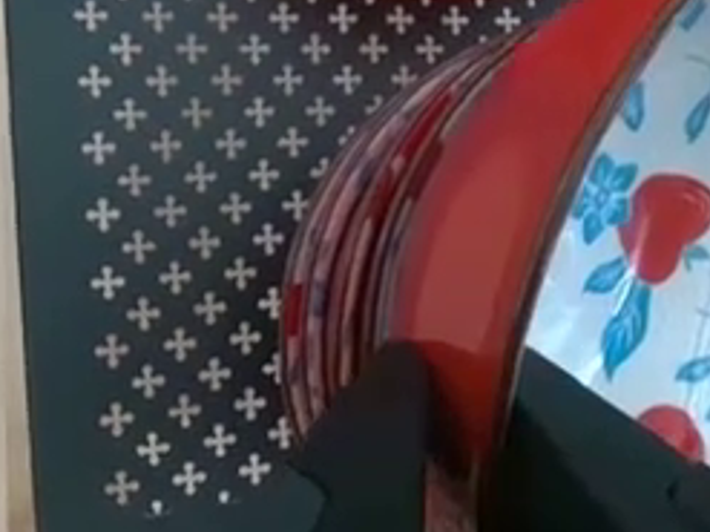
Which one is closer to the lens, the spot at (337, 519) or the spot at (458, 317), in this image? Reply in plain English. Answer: That would be the spot at (337, 519).
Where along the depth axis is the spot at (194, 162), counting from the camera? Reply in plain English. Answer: 24.3 centimetres.
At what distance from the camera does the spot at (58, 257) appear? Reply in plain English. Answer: Somewhere near 23.5 centimetres.
